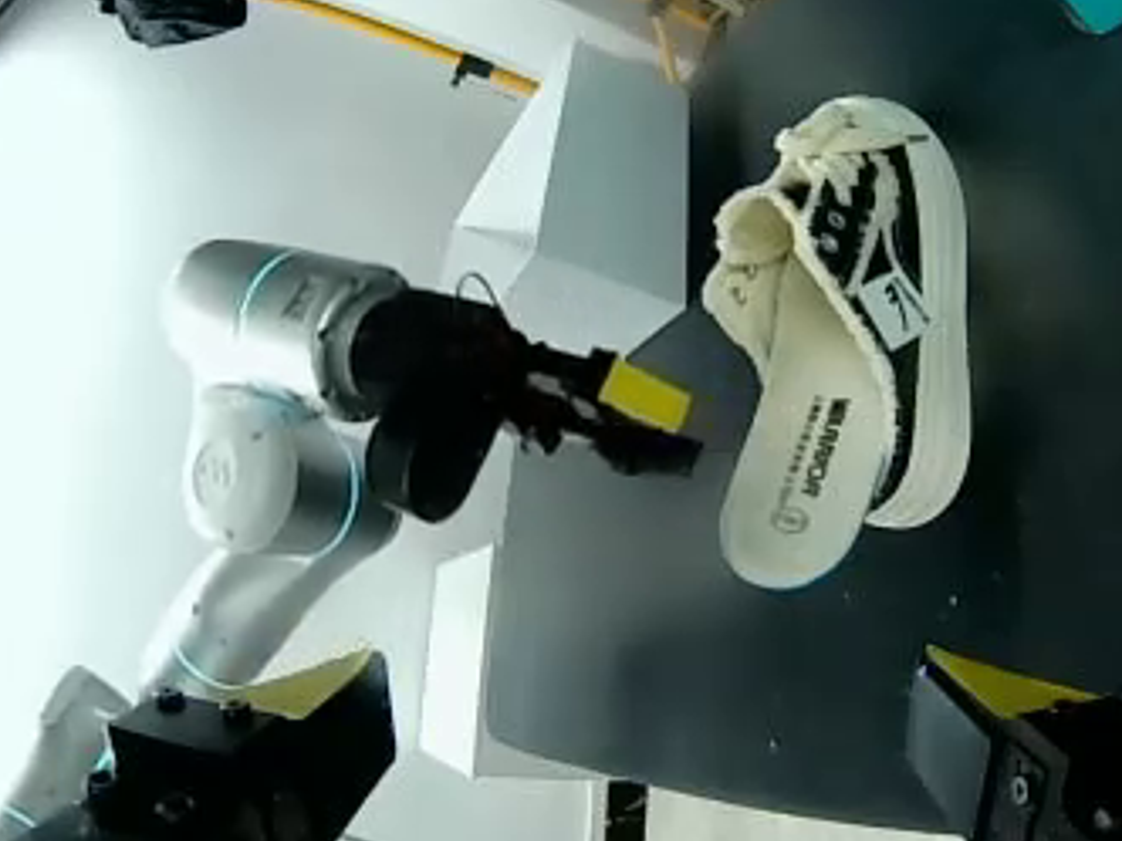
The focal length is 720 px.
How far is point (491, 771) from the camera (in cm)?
115.7
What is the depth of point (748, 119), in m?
0.591
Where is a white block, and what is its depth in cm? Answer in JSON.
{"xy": [589, 170], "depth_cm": 59.3}
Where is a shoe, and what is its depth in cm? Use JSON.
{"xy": [849, 339], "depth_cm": 32.5}
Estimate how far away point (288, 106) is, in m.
1.668
